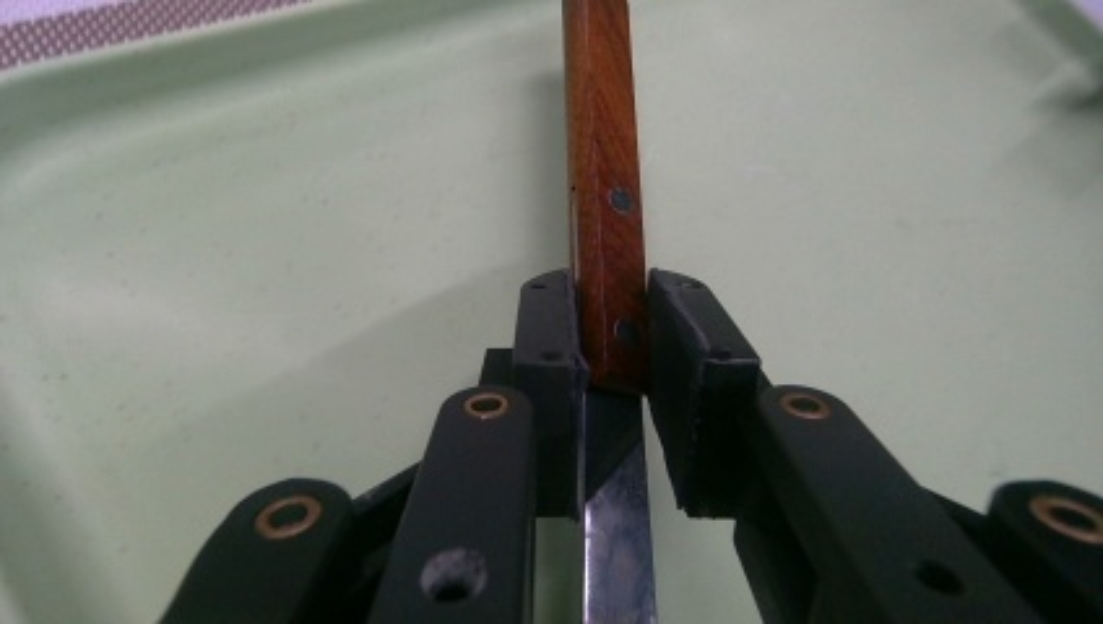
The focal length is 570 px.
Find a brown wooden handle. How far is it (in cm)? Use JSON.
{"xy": [602, 165], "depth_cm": 10.5}
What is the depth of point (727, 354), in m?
0.076
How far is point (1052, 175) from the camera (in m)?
0.205
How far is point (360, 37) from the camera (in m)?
0.133
